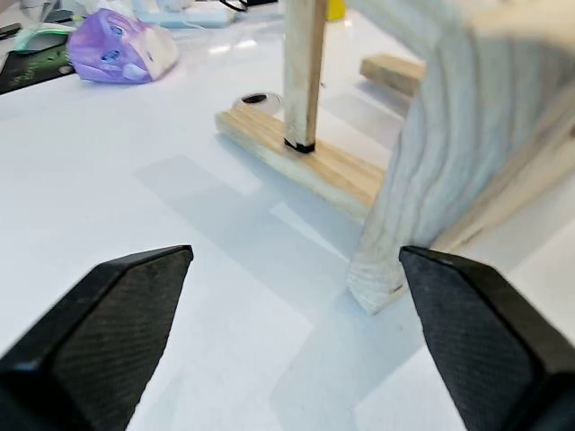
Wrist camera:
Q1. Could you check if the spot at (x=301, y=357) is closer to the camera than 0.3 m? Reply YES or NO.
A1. YES

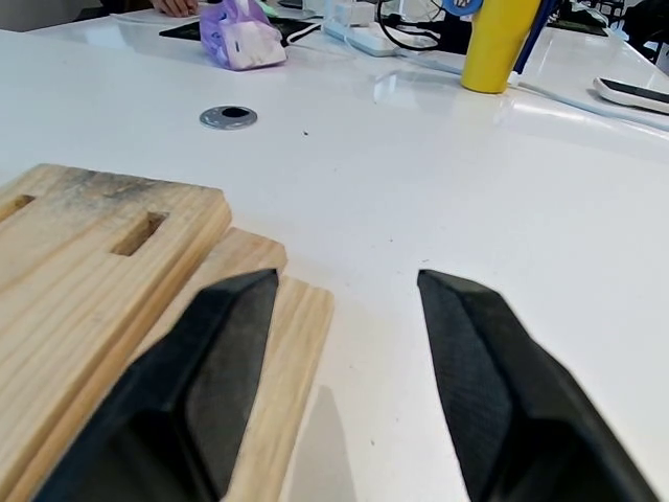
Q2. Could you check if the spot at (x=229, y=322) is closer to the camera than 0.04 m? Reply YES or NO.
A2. NO

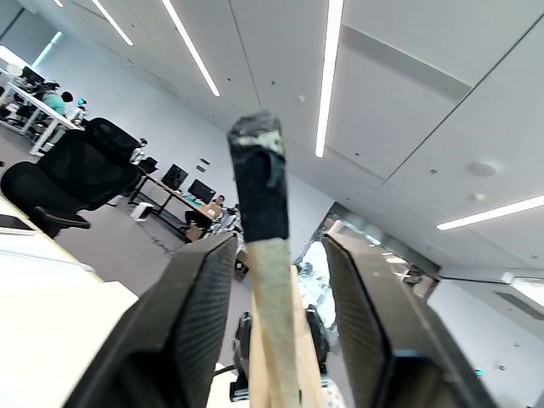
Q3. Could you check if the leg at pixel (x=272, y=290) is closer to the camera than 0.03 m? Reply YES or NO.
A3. NO

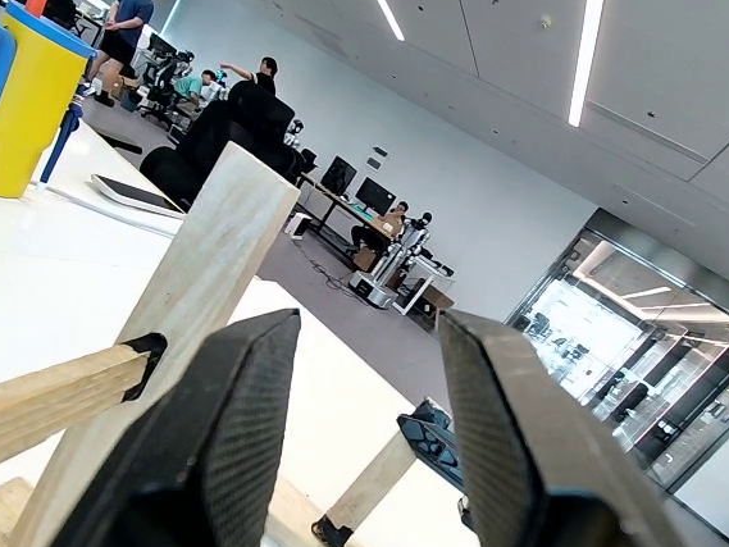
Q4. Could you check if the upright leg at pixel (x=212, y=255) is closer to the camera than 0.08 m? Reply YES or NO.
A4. NO

